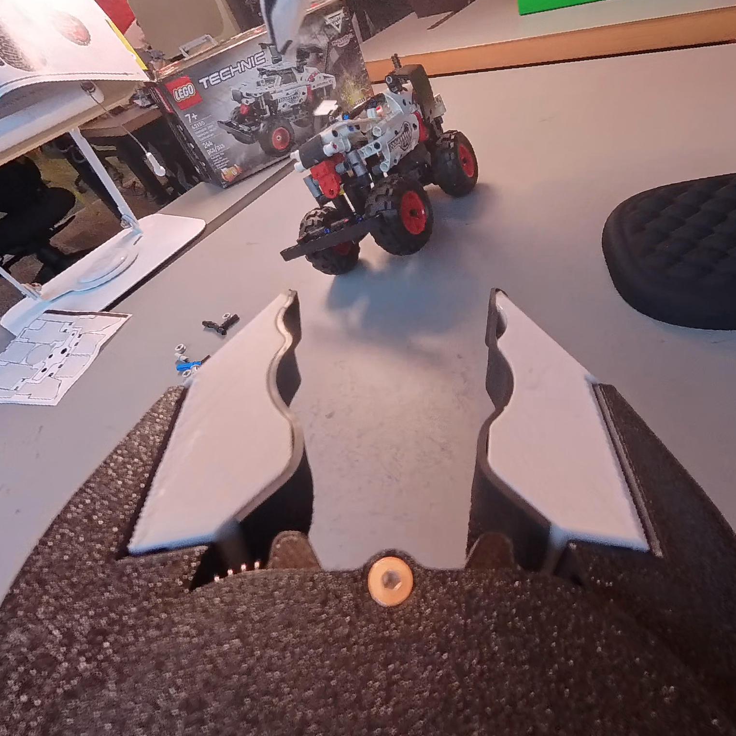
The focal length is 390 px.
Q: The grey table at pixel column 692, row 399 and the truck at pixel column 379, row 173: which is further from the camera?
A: The truck.
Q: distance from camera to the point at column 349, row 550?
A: 7.7 inches.
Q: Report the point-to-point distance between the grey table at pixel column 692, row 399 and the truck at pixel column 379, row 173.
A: 9.3 inches.
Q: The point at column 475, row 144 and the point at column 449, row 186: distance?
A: 5.0 inches.
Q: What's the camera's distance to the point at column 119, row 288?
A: 17.8 inches.
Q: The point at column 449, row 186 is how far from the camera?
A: 13.2 inches.
